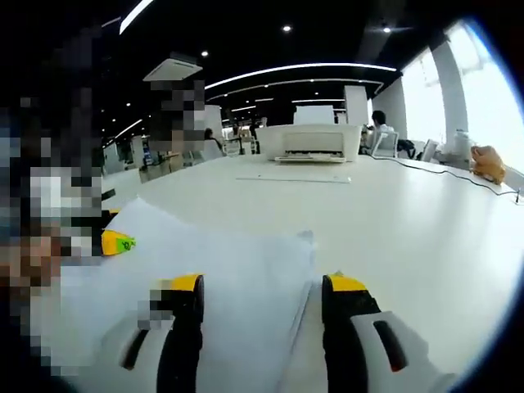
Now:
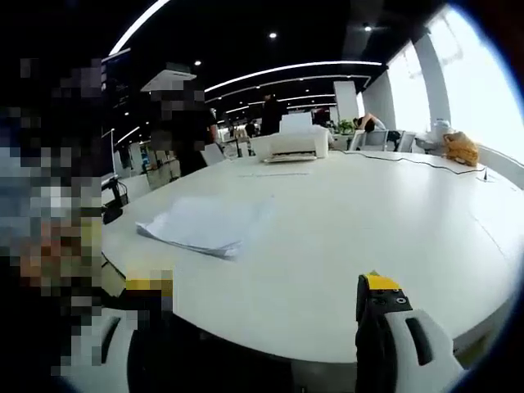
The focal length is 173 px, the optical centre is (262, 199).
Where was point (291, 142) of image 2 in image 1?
[310, 137]
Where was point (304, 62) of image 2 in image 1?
[317, 62]
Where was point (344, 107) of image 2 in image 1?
[353, 114]
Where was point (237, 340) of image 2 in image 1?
out of view
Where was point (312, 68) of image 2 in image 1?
[324, 69]
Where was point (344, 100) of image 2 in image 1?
[354, 106]
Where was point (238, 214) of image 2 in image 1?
[223, 280]
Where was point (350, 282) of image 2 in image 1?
out of view
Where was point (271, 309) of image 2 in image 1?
out of view
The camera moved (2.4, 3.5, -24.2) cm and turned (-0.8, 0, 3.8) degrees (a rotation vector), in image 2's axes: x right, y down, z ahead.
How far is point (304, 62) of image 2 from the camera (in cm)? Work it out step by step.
In image 1: (317, 62)
Lens distortion: too large to triangulate
Estimated depth ≈ 304.4 cm
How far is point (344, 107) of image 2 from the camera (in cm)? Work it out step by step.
In image 1: (353, 114)
Lens distortion: too large to triangulate
Estimated depth ≈ 453.9 cm
